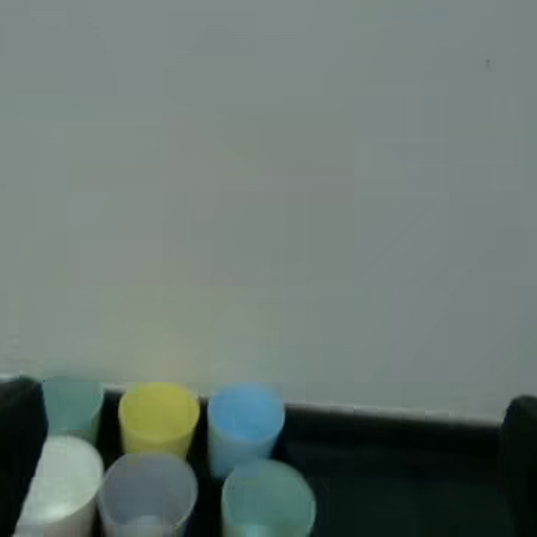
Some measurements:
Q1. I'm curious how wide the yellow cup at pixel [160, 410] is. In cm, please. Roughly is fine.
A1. Around 8 cm.

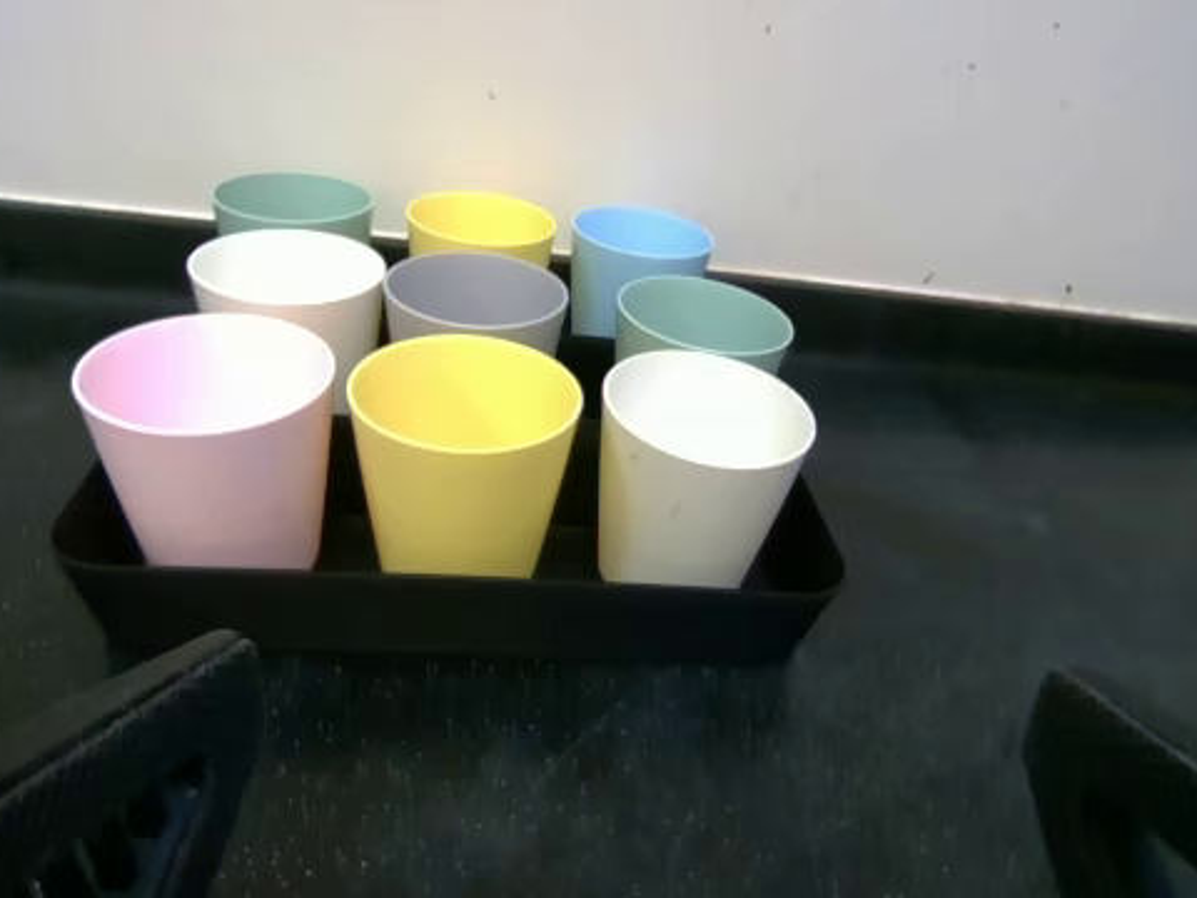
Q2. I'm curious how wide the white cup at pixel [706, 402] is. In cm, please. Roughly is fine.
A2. Around 7 cm.

